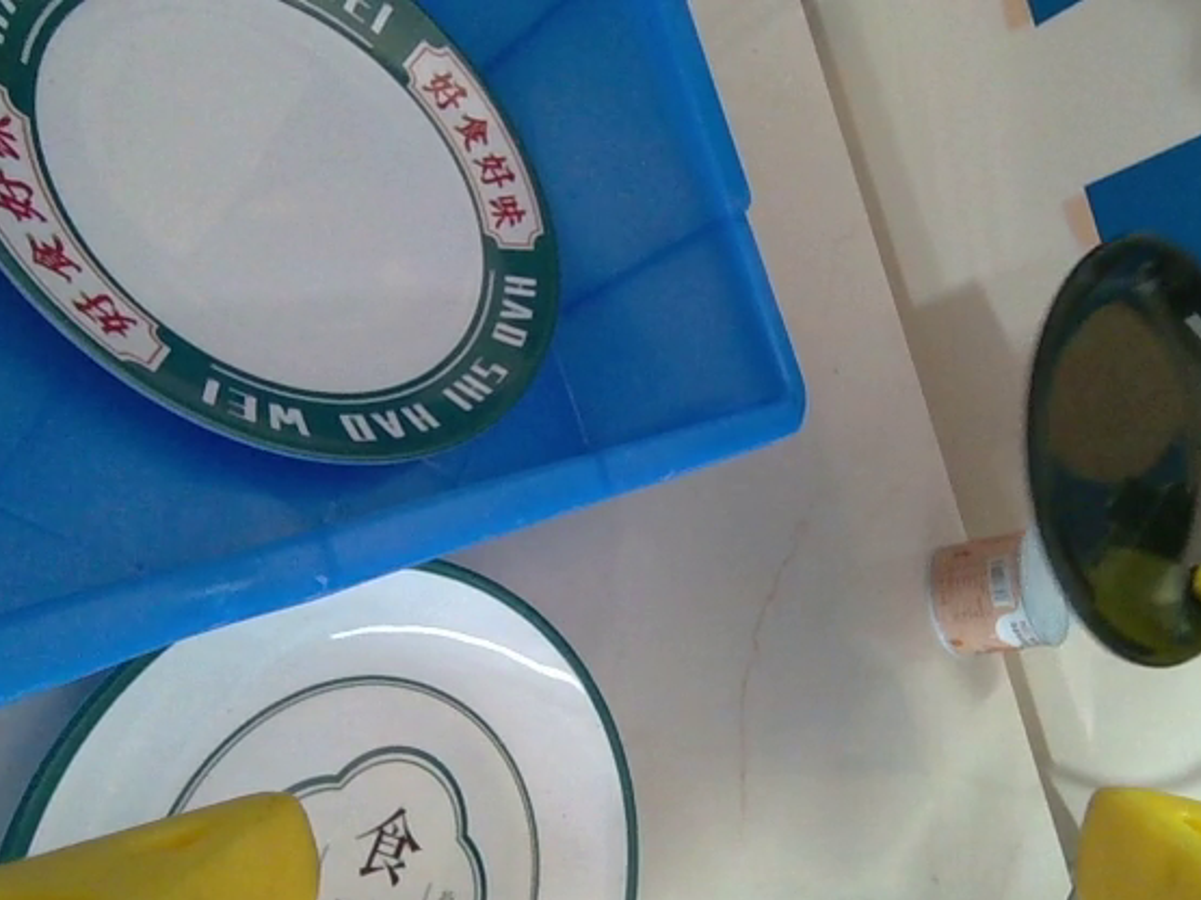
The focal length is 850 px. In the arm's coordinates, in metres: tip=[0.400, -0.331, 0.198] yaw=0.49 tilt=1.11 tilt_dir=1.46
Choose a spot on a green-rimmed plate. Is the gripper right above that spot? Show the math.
Green-rimmed plate: pixel (436, 725)
Where the gripper would land: (156, 850)
Gap right in the image ≈ 0.073 m
Gap up in the image ≈ 0.036 m
Image right, in the arm's axes = (cos(yaw), sin(yaw)) = (cos(0.49), sin(0.49)) = (0.882, 0.471)
Image up, in the arm's axes = (-sin(yaw), cos(yaw)) = (-0.471, 0.882)
Move = gap right × image right + gap up × image up = 0.073 × (0.882, 0.471) + 0.036 × (-0.471, 0.882) = (0.047, 0.066) m
New position = tip + move = (0.400, -0.331) + (0.047, 0.066) = (0.447, -0.265) m
Length of the move = √(0.047² + 0.066²) = 0.081 m
Lined up (within 0.02 m)? 0.081 ≥ 0.02, so no
